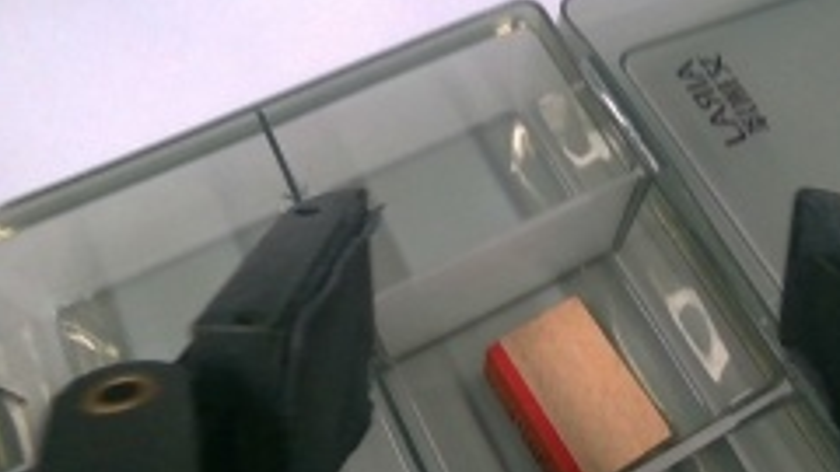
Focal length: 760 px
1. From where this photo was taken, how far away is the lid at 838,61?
In this image, the depth of the lid at 838,61 is roughly 208 millimeters.
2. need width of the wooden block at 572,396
The real-world width of the wooden block at 572,396 is close to 25 millimeters.
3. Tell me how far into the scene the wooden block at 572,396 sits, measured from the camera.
From where the picture was taken, the wooden block at 572,396 is about 155 millimeters away.
